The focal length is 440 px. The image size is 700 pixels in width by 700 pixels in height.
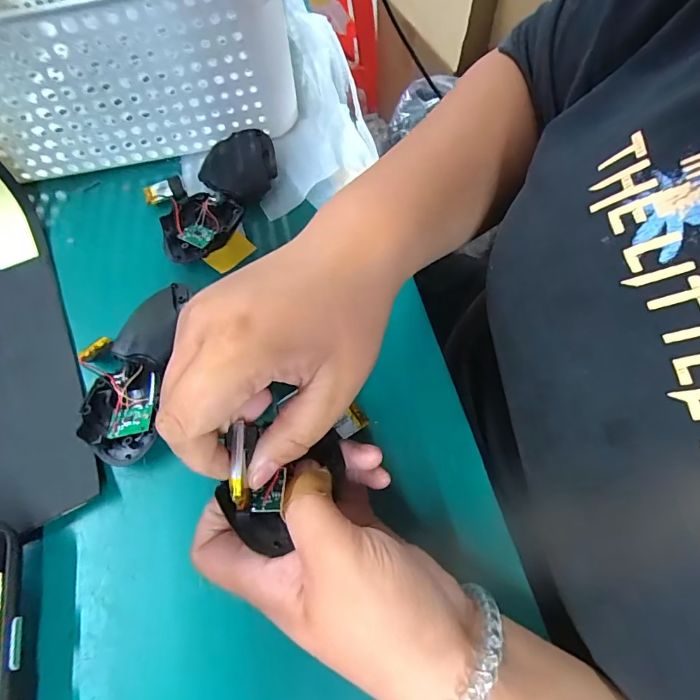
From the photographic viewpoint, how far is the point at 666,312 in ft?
0.503

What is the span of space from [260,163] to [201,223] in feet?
0.211

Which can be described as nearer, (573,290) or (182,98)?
(573,290)

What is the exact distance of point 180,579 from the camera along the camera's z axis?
239 mm

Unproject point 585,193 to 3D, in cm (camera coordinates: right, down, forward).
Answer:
(9.5, -6.3, 17.9)

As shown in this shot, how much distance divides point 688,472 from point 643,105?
0.141 m

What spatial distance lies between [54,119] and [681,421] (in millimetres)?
411

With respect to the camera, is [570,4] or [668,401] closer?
[668,401]

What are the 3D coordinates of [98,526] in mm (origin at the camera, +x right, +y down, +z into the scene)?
(-142, 99, 249)

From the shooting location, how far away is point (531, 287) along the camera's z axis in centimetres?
20.2

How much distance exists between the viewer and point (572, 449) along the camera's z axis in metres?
0.181

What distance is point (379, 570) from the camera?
0.153m

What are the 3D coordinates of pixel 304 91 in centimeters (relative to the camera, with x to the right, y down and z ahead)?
(-3.9, -22.1, 37.7)

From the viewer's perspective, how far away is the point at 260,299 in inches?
6.31

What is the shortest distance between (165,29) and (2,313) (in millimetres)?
228

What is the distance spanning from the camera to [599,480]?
0.550 feet

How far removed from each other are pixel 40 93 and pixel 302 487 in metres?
0.320

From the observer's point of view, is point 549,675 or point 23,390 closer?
point 549,675

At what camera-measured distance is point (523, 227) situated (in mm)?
213

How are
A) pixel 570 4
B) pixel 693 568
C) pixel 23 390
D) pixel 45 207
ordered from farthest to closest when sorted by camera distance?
1. pixel 45 207
2. pixel 23 390
3. pixel 570 4
4. pixel 693 568

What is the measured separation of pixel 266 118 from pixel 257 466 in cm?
28.6

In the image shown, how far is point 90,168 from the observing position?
36.1 centimetres

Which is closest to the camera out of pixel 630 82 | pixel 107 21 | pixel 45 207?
pixel 630 82
